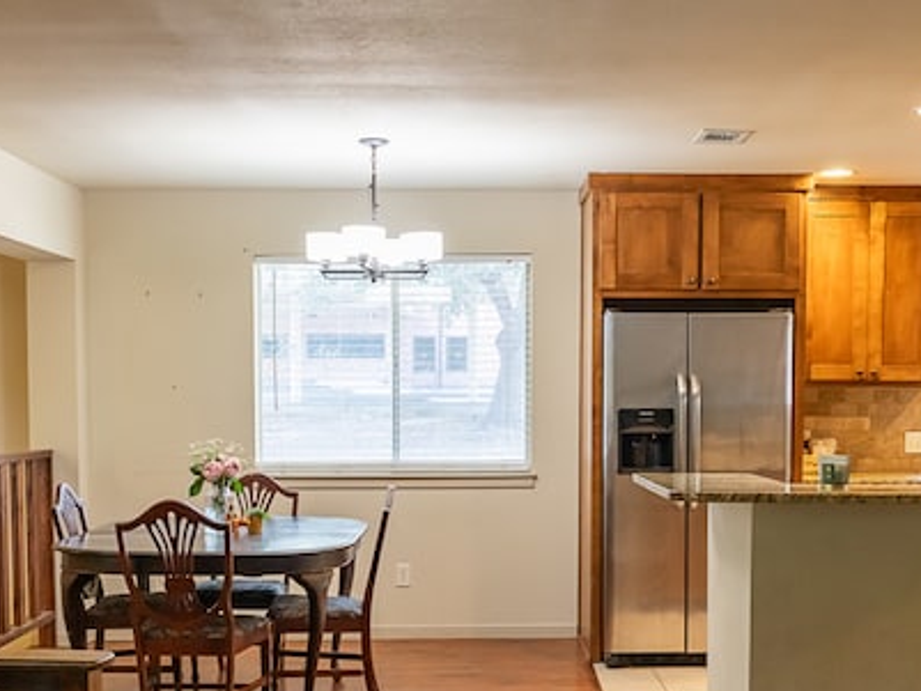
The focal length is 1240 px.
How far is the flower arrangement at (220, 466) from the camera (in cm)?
518.0
